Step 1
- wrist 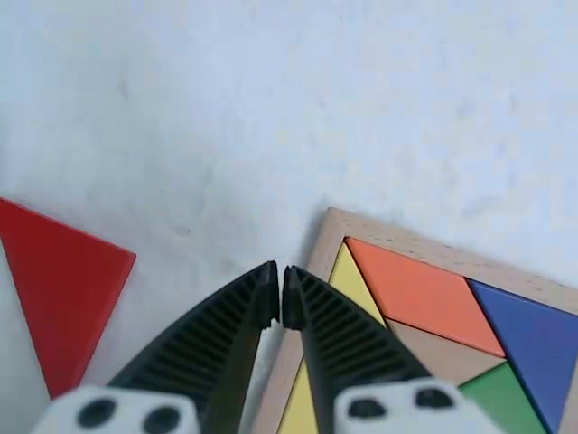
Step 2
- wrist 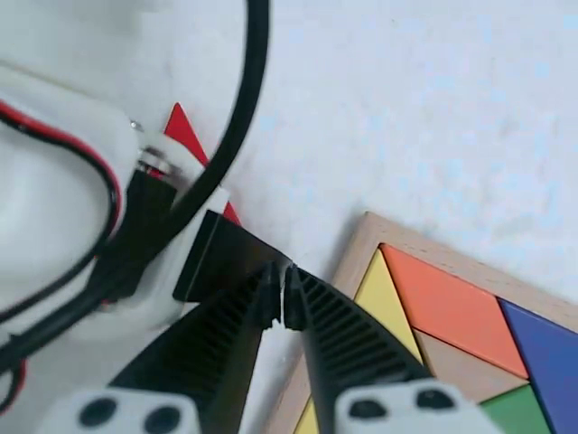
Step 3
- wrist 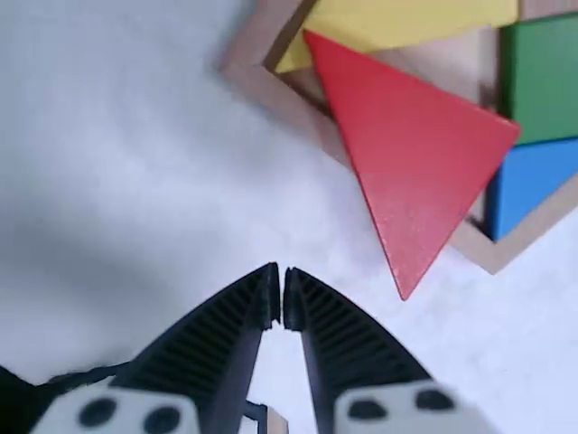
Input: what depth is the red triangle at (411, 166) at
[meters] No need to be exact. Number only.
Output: 0.13
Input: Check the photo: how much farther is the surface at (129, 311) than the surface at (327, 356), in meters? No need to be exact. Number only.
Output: 0.09
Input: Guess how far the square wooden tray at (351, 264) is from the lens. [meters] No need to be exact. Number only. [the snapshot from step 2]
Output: 0.17
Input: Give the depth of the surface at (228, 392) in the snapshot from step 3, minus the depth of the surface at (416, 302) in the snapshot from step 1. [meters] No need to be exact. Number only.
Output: -0.08
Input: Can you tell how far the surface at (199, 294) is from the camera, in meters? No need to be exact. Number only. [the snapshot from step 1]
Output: 0.18
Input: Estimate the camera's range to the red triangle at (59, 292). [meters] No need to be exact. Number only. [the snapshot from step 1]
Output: 0.18
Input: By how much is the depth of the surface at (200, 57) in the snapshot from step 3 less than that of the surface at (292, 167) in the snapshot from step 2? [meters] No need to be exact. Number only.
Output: 0.05
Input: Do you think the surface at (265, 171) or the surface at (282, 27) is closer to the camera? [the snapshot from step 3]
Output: surface at (282, 27)
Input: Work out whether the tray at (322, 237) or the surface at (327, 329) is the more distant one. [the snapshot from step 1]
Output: tray at (322, 237)
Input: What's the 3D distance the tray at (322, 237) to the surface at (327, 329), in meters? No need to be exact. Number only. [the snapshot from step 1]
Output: 0.08
